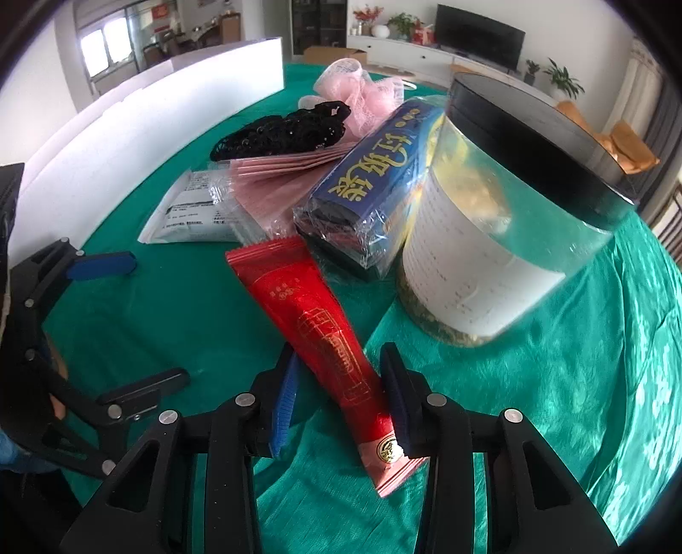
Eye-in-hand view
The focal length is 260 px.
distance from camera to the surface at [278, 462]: 10.2 cm.
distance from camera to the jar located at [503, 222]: 6.6 cm.
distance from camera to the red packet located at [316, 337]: 10.3 cm.
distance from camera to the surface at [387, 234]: 10.6 cm.
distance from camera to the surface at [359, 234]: 10.1 cm.
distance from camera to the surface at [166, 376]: 10.5 cm.
